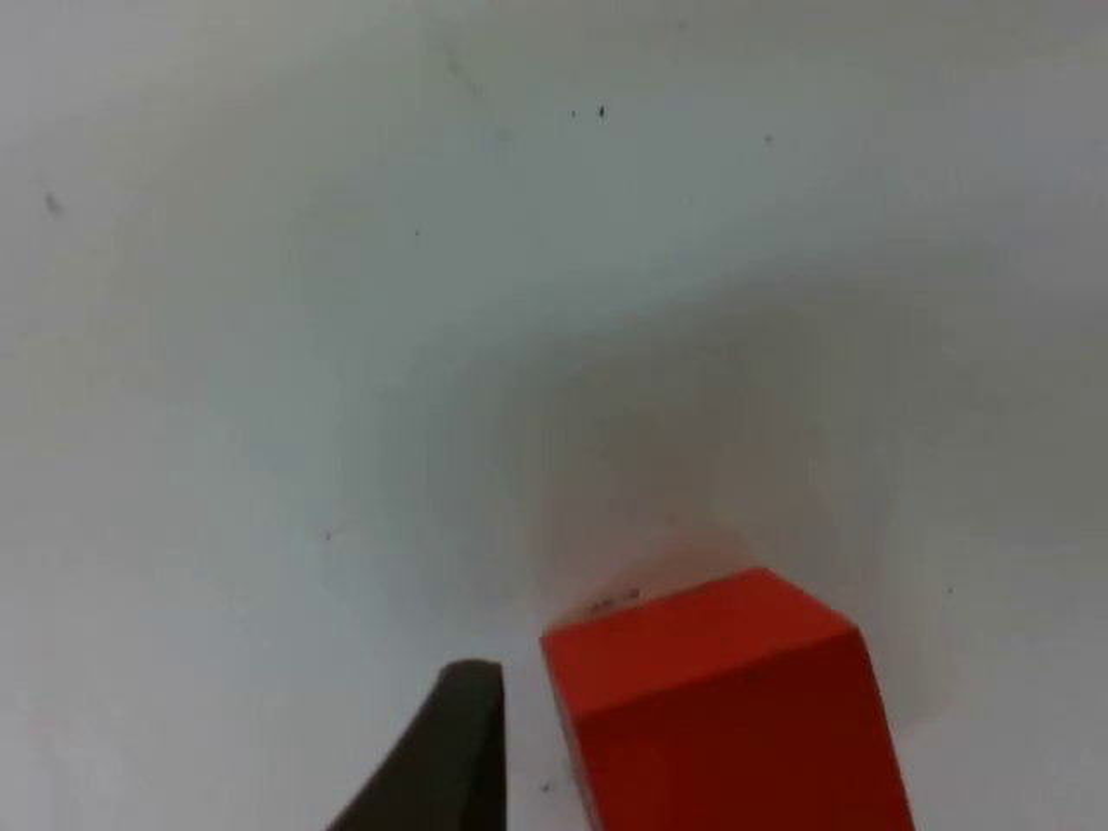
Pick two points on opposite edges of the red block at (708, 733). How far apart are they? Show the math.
Real size ~ 4.9 cm
Opposite edges: (578, 770), (877, 687)
Size in pixels = sqrt((877 - 578)**2 + (770 - 687)**2) = 310 px
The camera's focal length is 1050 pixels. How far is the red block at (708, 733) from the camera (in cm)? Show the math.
Depth = focal length * real size / size in pixels = 1050 * 4.9 / 310 = 16.6 cm
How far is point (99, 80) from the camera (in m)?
0.187
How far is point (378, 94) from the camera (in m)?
0.194
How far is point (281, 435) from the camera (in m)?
0.196
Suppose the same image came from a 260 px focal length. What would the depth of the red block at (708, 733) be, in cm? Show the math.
Depth = focal length * real size / size in pixels = 260 * 4.9 / 310 = 4.1 cm
